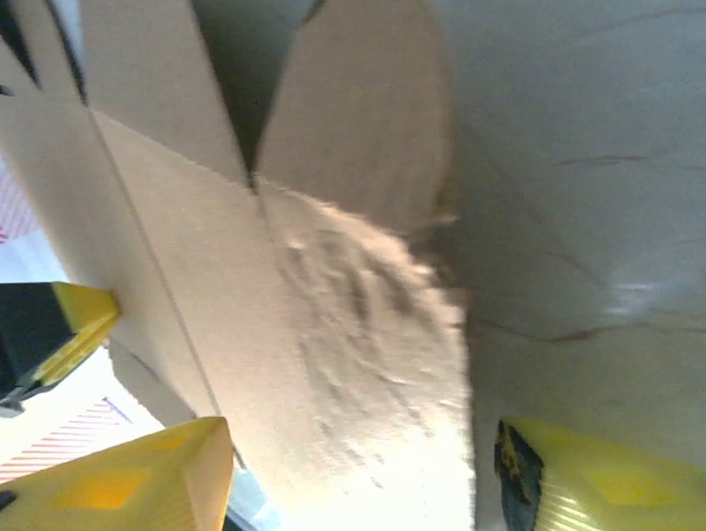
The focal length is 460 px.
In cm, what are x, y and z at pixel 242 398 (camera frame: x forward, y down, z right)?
(22.5, 6.4, -5.4)

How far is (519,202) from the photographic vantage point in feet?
0.246

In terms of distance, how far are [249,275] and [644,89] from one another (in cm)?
12.3

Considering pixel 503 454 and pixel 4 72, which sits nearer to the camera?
pixel 503 454

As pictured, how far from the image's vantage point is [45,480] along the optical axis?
0.068m

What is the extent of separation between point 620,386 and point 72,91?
21.2 cm

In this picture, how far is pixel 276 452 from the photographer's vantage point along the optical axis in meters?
0.229

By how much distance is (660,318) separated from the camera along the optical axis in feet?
0.223

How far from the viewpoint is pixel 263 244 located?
13.8 centimetres

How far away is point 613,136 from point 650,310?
0.089ft

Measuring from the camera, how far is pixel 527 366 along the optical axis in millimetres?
90

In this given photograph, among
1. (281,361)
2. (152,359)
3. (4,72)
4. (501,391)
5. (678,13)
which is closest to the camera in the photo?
(678,13)

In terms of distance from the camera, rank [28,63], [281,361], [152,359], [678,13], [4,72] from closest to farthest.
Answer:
[678,13] → [281,361] → [28,63] → [4,72] → [152,359]

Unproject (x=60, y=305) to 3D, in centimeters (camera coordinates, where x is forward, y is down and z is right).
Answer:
(27.7, 2.4, -17.5)

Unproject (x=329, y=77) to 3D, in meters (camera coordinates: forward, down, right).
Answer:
(0.065, -0.026, -0.003)

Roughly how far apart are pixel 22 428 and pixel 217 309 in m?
0.632

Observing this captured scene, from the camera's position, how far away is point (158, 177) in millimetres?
167

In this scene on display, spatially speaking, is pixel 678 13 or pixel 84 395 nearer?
pixel 678 13

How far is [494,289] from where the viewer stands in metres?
0.087

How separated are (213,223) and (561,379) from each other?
11.4cm

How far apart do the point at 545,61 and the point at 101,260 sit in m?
0.285

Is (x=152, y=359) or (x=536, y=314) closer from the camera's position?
(x=536, y=314)

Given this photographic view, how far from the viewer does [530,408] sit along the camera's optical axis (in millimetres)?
95
